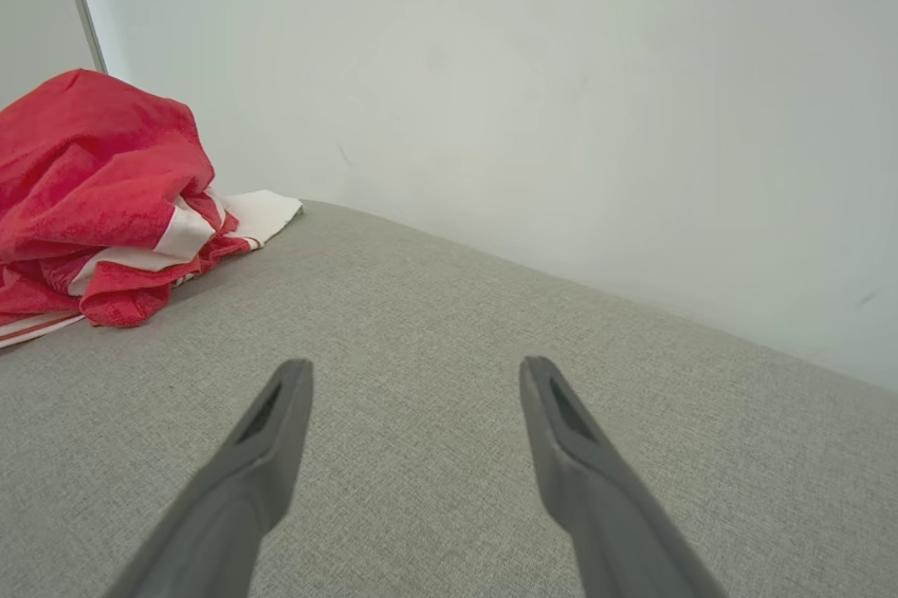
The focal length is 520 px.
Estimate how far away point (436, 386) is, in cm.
28.4
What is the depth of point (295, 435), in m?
0.092
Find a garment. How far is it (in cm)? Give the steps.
Pixel: (75, 204)
Endpoints: (16, 101), (149, 318)
Apparent size = √((149 − 16)² + (318 − 101)²) = 255 px
Real size ≈ 16.7 cm
Depth = focal length × real size / apparent size = 520 × 16.7 / 255 = 34.1 cm
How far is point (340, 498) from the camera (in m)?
0.226
